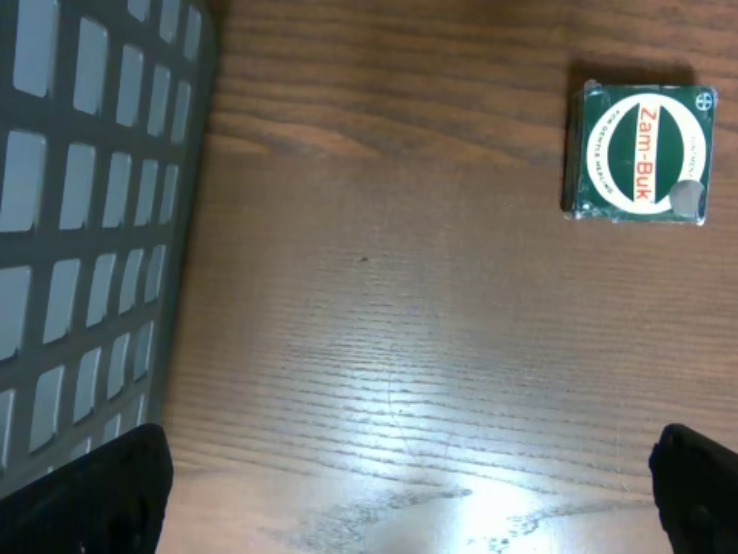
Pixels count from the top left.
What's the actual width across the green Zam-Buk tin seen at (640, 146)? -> 6.4 cm
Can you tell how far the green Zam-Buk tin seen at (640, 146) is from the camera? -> 23.3 cm
